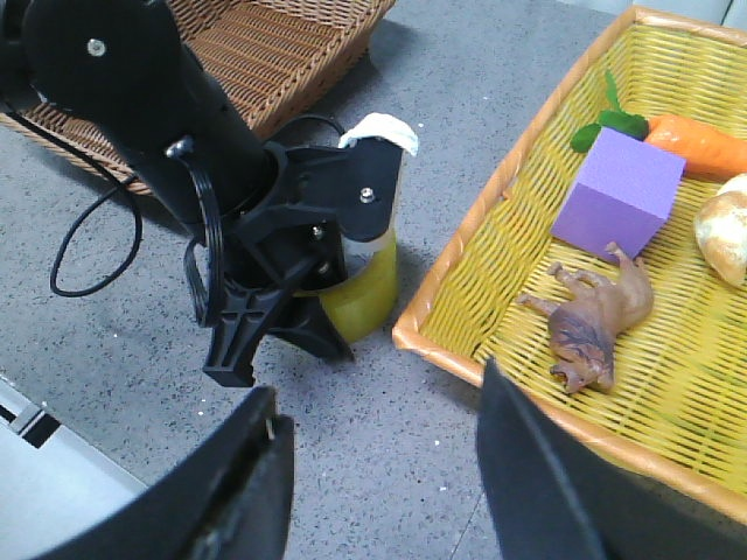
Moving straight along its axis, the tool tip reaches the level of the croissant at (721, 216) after 0.28 m.
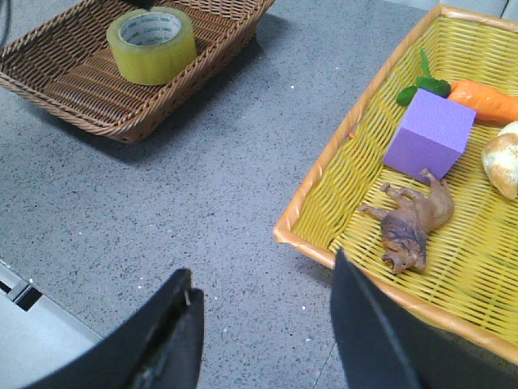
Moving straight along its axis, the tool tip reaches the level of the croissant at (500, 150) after 0.28 m.
